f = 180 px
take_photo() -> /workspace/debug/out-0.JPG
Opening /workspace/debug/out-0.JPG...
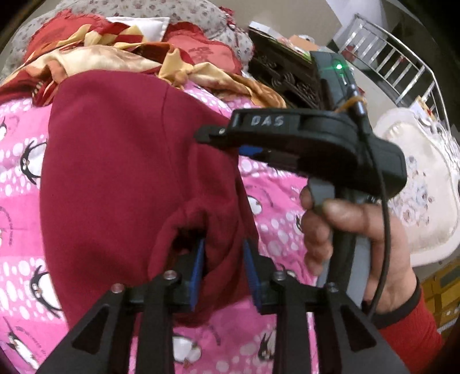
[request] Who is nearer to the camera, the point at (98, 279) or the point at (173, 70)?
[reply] the point at (98, 279)
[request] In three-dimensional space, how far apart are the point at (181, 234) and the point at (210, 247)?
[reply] 2.2 cm
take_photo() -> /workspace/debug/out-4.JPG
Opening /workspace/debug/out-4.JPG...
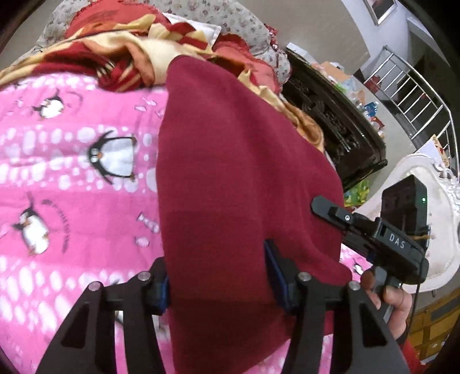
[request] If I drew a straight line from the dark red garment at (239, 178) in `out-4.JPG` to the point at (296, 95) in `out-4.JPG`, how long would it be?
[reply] 124.9 cm
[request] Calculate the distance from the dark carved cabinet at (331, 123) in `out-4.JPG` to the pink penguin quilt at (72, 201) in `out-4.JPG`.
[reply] 117.4 cm
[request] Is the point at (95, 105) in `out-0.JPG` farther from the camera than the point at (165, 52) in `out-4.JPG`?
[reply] no
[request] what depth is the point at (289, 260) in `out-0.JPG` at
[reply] 24.6 cm
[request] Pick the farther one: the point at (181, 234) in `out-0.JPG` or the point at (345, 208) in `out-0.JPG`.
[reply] the point at (181, 234) in `out-0.JPG`
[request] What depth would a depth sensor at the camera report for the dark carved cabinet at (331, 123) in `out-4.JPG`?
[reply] 85.5 cm
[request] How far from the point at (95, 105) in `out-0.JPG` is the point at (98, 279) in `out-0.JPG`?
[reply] 13.9 cm
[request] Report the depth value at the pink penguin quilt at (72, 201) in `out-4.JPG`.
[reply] 11.9 cm
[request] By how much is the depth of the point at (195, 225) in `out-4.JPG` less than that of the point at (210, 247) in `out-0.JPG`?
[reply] 3.6 cm
